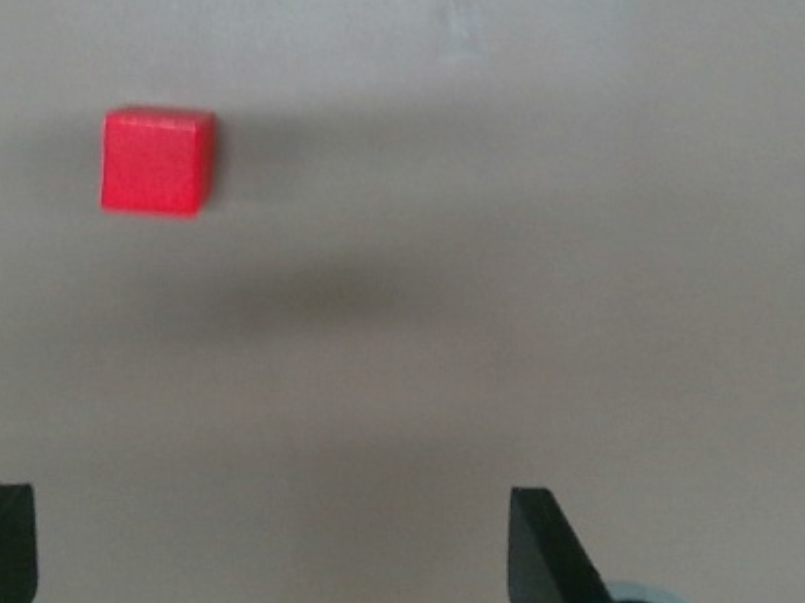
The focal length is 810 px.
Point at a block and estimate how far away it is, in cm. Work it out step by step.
Pixel: (156, 146)
Edges: (152, 211), (161, 108)
Size in the image = √((161 − 152)² + (211 − 108)²) = 103 px
Actual size ≈ 5.3 cm
Depth = focal length × actual size ÷ size in the image = 810 × 5.3 ÷ 103 = 41.7 cm
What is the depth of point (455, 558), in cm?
50.5
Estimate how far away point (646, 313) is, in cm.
47.2
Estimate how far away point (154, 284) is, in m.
0.47
